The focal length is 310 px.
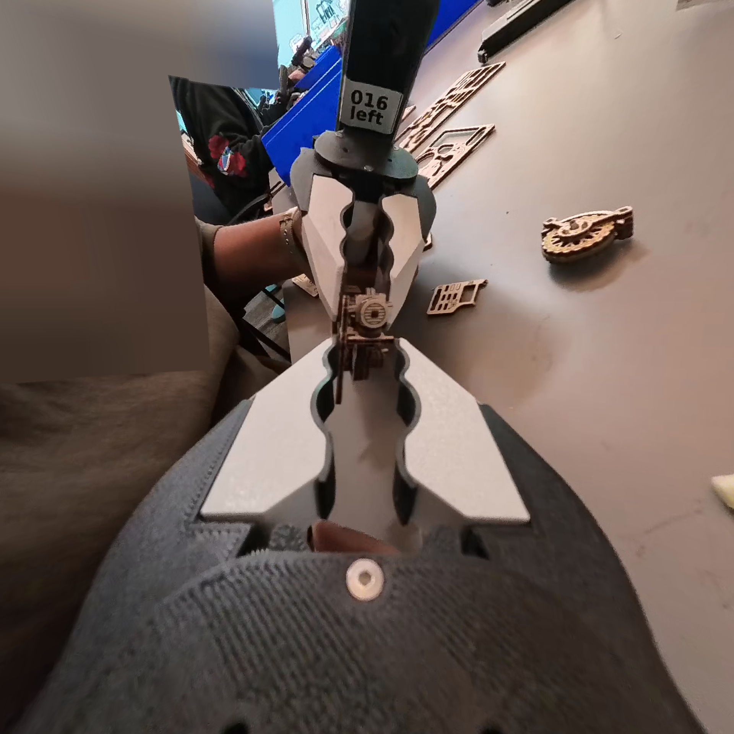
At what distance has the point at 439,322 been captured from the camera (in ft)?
0.721

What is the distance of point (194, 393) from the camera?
0.204 metres

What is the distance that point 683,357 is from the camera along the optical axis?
128 millimetres

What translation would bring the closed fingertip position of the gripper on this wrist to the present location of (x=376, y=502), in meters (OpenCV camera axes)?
(0.005, 0.089, 0.018)

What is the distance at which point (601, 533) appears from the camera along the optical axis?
0.198 feet

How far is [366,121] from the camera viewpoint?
214 mm

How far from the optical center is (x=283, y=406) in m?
0.091

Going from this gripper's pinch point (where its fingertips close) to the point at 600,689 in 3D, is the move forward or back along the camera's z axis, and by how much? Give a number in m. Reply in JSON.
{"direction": "back", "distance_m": 0.113}

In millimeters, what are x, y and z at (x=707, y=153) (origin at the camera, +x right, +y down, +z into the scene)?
(192, -120, 173)

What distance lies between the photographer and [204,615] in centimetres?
4.6

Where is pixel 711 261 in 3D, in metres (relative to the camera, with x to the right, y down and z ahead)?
(0.159, -0.049, 0.142)

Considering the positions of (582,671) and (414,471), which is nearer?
(582,671)

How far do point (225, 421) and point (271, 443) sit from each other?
17 millimetres

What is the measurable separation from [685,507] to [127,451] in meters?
0.247

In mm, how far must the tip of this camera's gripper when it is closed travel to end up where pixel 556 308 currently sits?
111

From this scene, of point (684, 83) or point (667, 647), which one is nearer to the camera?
point (667, 647)

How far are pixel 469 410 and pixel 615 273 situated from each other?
142 mm

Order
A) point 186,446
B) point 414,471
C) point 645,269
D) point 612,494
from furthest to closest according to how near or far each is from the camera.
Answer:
point 186,446 → point 645,269 → point 612,494 → point 414,471

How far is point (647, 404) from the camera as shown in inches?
4.99

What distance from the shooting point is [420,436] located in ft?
0.268

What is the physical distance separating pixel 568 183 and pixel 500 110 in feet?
0.650

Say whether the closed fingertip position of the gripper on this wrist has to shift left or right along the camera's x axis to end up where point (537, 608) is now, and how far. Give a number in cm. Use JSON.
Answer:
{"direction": "right", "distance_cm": 2.6}

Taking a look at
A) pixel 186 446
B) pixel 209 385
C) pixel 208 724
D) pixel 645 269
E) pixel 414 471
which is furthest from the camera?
pixel 209 385

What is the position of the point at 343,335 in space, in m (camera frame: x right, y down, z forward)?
(-0.011, -0.015, 0.147)

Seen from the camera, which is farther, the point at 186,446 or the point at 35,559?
the point at 186,446

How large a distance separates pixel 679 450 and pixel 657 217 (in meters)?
0.134

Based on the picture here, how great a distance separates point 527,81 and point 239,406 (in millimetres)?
475
